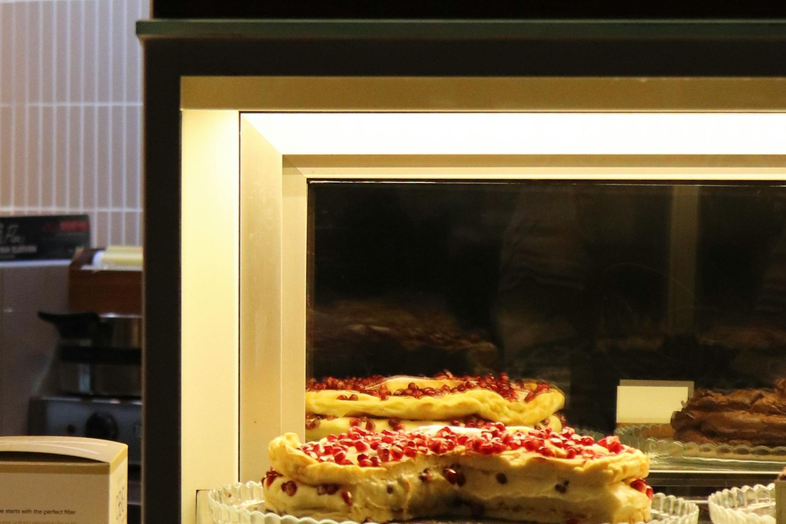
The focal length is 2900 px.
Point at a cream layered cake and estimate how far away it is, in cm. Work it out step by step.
Location: (461, 475)
Edges: (269, 471), (648, 479)
Apparent size = sqrt((648 - 269)^2 + (479 - 471)^2) = 379 px
Physical size: about 24.2 cm
Depth = focal length * physical size / apparent size = 2900 * 24.2 / 379 = 185.2 cm
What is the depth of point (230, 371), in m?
1.95
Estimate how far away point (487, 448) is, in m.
1.86
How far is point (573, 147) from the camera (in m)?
1.92
